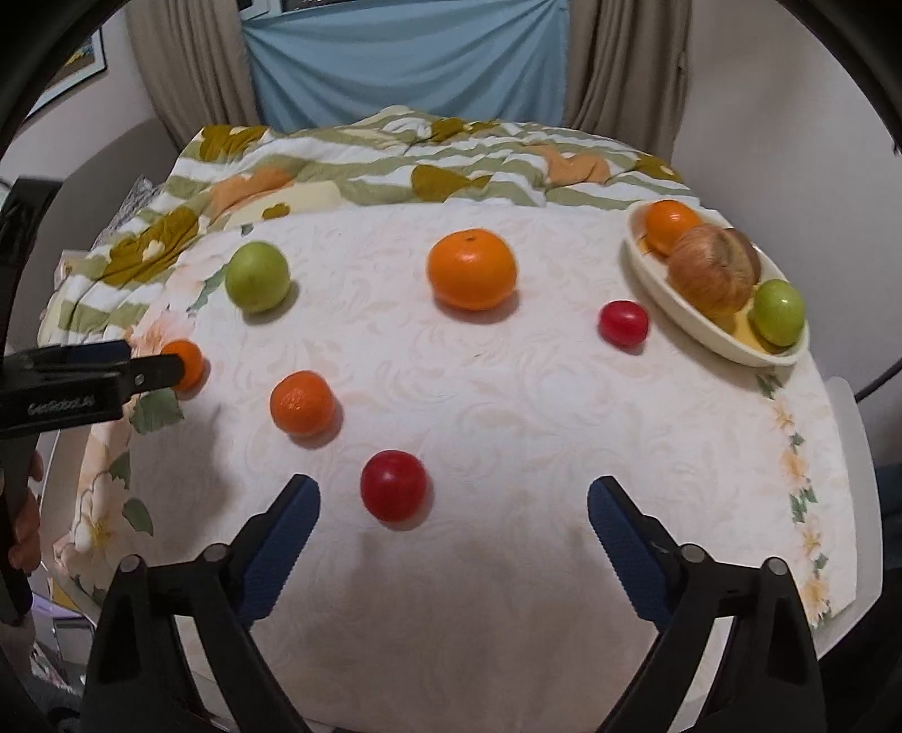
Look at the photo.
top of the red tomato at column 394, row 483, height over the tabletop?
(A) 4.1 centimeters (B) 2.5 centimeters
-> (B) 2.5 centimeters
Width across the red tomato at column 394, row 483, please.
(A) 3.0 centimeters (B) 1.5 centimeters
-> (A) 3.0 centimeters
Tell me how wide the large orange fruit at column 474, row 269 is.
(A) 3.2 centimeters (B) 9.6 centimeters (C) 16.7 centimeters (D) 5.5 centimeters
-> (D) 5.5 centimeters
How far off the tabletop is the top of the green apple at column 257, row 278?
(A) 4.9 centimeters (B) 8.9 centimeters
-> (A) 4.9 centimeters
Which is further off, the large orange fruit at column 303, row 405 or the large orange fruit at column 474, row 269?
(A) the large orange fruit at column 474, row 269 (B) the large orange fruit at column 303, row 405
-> (A) the large orange fruit at column 474, row 269
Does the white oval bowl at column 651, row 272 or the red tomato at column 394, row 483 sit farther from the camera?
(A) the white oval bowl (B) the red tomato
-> (A) the white oval bowl
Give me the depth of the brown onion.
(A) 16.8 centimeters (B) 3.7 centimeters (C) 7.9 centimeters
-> (A) 16.8 centimeters
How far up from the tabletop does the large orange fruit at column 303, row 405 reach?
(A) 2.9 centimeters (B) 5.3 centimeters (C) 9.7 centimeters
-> (A) 2.9 centimeters
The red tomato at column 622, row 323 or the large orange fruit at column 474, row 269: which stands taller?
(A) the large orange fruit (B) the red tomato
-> (A) the large orange fruit
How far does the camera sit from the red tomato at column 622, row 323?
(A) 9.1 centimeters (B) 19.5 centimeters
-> (B) 19.5 centimeters
